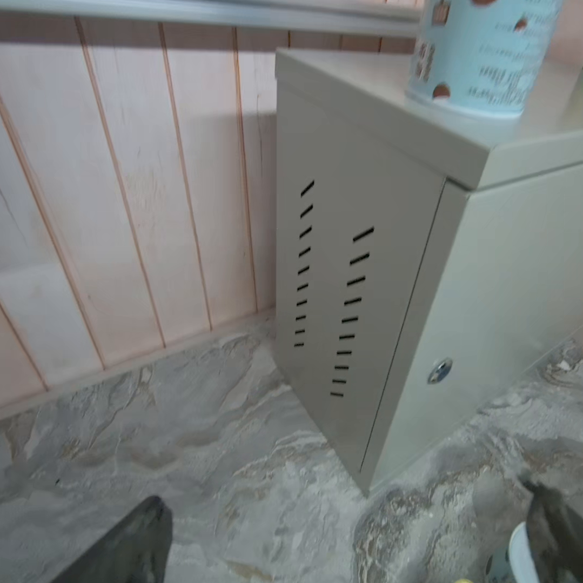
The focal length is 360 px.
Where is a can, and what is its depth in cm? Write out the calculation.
Location: (491, 11)
Edges: (421, 18), (547, 48)
Apparent span = √((547 - 421)² + (48 - 18)²) = 130 px
Real span ≈ 6.8 cm
Depth = focal length · real span / apparent span = 360 · 6.8 / 130 = 18.8 cm
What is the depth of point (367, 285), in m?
0.28
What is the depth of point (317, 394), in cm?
42.4
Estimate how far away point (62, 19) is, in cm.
30.7
